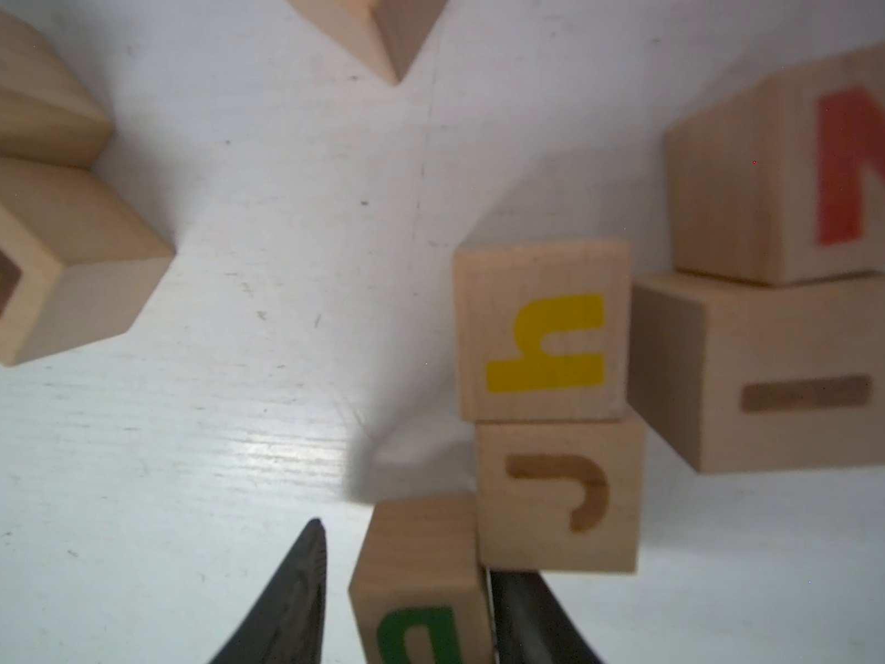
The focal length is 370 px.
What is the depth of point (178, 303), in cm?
10.5
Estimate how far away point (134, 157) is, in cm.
9.7
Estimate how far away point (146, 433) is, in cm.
11.6
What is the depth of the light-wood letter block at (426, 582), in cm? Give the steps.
Physical span ~ 2.8 cm
Edge pixels: (349, 589), (485, 578)
Span in pixels = sqrt((485 - 349)**2 + (589 - 578)**2) = 136 px
Distance = focal length * physical span / span in pixels = 370 * 2.8 / 136 = 7.6 cm
